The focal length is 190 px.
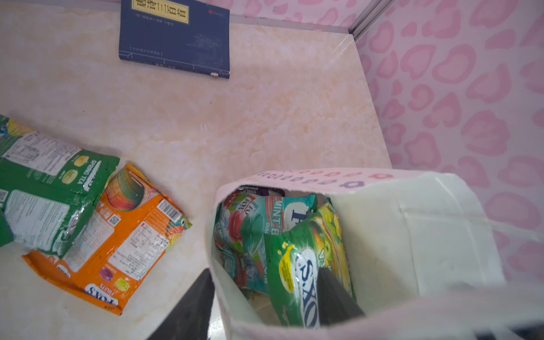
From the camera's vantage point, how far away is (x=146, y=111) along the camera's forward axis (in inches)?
12.69

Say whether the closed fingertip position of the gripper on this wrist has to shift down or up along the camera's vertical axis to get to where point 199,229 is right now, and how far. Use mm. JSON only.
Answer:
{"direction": "down", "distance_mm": 42}

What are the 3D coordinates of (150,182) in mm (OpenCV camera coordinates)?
(-183, 19, 307)

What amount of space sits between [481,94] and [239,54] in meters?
0.502

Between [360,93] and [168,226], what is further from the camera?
[360,93]

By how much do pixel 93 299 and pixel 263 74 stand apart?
0.446m

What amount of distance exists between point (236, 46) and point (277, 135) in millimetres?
197

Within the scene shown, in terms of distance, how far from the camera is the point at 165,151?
32.2 centimetres

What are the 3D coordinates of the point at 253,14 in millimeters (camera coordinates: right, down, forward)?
(-27, -343, 450)

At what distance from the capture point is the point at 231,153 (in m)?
0.361

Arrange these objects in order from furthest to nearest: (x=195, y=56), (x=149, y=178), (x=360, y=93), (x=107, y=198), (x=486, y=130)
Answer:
(x=360, y=93) → (x=486, y=130) → (x=195, y=56) → (x=149, y=178) → (x=107, y=198)

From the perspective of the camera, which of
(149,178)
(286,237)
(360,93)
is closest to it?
(286,237)

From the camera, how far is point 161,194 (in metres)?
0.292

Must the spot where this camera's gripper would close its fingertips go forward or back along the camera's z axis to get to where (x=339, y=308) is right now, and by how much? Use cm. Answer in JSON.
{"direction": "back", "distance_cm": 2.6}

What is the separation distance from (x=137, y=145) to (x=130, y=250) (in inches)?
5.94

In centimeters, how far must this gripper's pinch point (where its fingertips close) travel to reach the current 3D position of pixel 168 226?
23.4

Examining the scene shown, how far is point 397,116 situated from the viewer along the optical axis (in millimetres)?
535

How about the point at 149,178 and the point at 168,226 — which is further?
the point at 149,178

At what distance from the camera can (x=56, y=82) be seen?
0.941 ft

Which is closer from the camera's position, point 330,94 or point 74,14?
point 74,14

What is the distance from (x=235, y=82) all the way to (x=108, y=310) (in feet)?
1.289

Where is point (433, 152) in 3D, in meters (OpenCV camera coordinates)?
(0.423, -0.041, 0.477)

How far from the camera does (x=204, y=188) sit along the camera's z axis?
333 mm

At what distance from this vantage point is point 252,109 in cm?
39.3

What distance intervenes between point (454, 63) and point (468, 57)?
0.022 metres

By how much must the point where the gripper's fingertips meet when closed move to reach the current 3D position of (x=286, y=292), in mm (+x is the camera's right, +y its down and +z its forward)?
(19, 46, 67)

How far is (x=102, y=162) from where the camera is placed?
0.266 m
